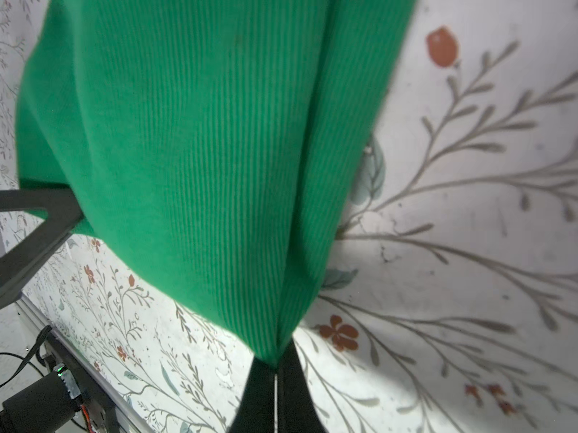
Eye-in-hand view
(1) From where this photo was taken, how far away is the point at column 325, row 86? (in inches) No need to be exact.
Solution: 3
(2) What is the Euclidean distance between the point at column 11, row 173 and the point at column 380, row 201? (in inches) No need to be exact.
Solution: 17
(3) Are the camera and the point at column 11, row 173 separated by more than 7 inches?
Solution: yes
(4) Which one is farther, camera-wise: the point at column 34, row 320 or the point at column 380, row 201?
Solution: point at column 34, row 320
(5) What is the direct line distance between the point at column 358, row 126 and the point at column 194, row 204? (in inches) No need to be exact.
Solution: 2
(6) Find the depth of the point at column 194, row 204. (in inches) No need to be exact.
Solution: 3
